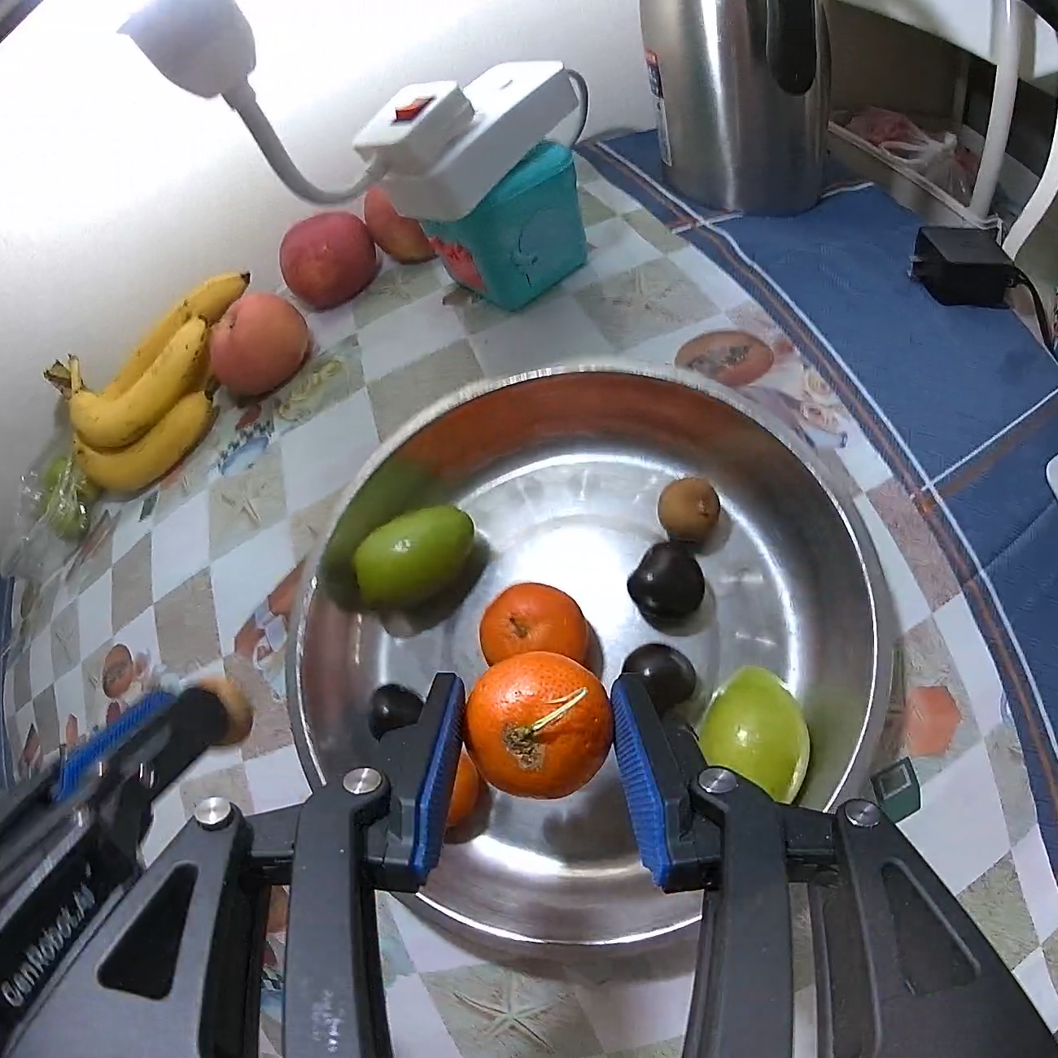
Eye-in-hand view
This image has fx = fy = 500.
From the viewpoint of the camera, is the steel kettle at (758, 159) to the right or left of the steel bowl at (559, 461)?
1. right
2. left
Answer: 1
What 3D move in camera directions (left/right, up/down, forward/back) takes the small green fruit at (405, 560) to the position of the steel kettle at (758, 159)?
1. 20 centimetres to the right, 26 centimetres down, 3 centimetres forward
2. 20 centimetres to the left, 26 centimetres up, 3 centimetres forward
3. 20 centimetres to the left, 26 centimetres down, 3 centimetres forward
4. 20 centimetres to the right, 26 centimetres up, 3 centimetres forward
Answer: 4
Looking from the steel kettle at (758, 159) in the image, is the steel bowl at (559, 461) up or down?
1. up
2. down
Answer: 2
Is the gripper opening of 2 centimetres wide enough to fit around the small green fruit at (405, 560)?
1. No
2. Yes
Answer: 1
